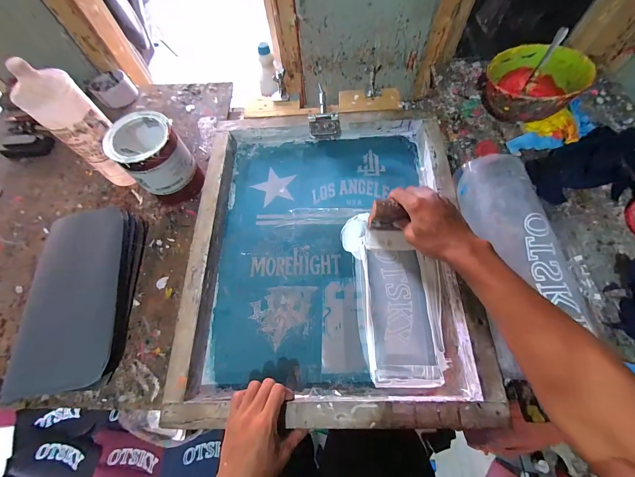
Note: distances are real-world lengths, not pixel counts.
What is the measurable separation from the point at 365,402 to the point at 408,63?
28.82 inches

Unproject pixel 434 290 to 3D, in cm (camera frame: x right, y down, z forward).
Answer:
(19.3, 8.6, 44.8)

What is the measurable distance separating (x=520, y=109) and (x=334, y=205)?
0.394 meters

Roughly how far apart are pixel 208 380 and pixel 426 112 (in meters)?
0.634

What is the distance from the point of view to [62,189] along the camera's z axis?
0.569 meters

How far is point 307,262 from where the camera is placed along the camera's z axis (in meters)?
0.482

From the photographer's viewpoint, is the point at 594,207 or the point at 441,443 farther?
the point at 441,443

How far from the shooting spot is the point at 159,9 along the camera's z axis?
1674 millimetres

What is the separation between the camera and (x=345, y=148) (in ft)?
1.905

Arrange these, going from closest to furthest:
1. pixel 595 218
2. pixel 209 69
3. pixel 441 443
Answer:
1. pixel 595 218
2. pixel 441 443
3. pixel 209 69

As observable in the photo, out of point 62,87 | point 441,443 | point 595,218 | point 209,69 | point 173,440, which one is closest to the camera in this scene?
point 62,87

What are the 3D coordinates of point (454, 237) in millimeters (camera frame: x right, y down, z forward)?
(173, -1, 343)

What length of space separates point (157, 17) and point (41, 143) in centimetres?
160.8

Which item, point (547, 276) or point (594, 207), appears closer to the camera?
point (547, 276)

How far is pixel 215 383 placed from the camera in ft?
1.347

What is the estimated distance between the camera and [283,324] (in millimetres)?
443

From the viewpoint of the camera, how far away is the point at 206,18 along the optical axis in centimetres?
189.2

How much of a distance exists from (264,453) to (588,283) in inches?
21.38

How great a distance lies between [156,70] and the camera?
60.40 inches

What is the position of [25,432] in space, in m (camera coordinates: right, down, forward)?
(-0.989, 0.656, 0.915)

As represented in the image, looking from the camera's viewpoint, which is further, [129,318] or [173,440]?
[173,440]

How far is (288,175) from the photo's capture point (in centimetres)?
56.6

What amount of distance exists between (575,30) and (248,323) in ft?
3.417
